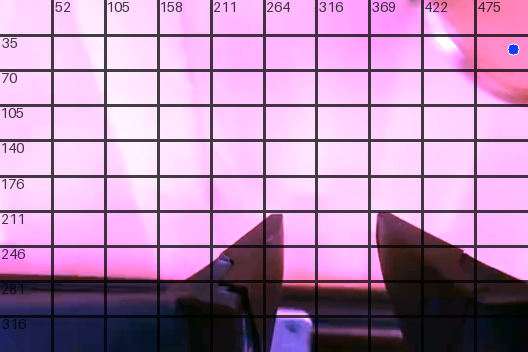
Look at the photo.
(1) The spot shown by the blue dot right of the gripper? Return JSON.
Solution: {"answer": true}
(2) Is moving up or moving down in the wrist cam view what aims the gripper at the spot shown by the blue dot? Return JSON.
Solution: {"answer": "up"}
